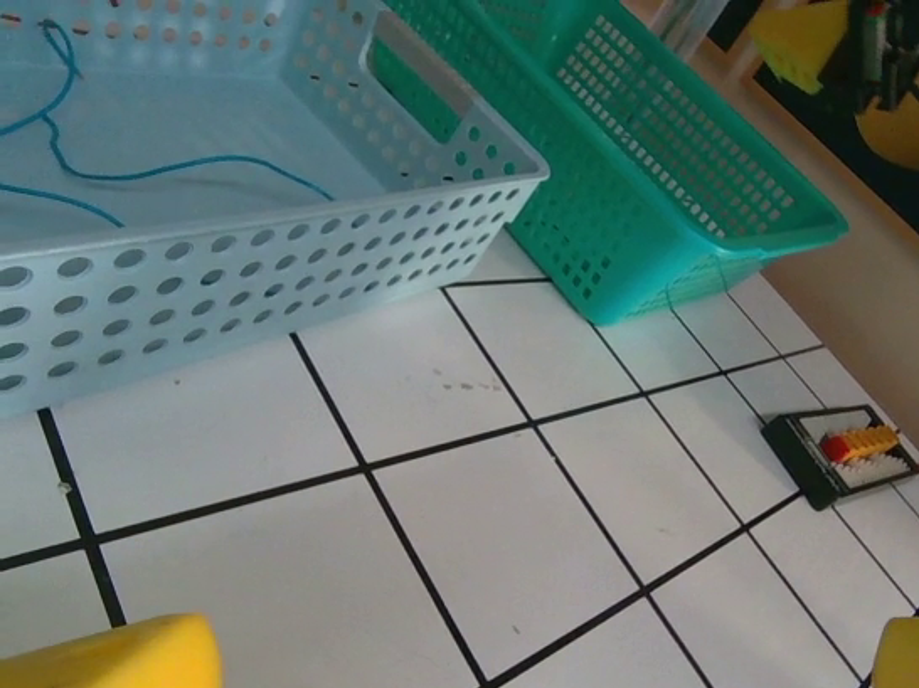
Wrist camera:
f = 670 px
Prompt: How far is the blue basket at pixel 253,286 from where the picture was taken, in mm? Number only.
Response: 245

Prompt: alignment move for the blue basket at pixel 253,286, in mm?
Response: 107 to the left, 3 up

